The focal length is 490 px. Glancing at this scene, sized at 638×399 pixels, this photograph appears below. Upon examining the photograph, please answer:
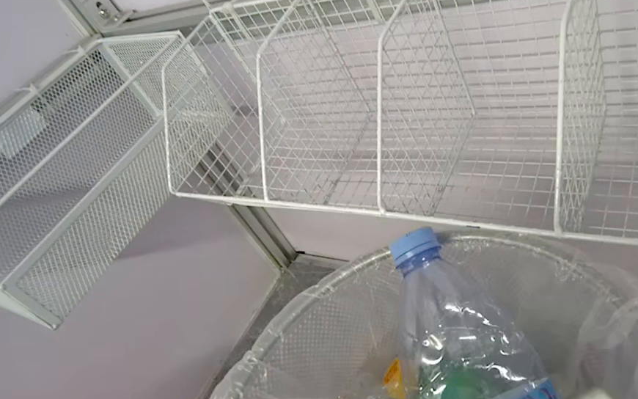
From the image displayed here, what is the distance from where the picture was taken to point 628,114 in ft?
1.167

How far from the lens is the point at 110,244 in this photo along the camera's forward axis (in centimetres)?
49.9

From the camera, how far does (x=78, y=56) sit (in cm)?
61.1

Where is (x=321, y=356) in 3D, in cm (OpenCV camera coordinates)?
(0.5, 10.5, 35.7)

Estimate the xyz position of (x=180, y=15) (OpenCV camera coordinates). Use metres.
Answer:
(-0.129, -0.170, 0.538)

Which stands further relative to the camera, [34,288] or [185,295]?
[185,295]

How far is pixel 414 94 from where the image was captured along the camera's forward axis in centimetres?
46.6

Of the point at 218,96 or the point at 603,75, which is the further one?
the point at 218,96

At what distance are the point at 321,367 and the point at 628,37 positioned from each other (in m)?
0.309

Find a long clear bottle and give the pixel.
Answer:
(457,337)

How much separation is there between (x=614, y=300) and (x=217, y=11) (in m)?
0.407

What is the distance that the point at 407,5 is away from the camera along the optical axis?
380mm

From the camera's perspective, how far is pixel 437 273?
0.987ft

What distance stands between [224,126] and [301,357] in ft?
1.018

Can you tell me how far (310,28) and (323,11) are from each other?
42mm

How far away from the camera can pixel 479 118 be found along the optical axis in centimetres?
44.1

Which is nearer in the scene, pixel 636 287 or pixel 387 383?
pixel 636 287

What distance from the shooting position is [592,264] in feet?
0.821
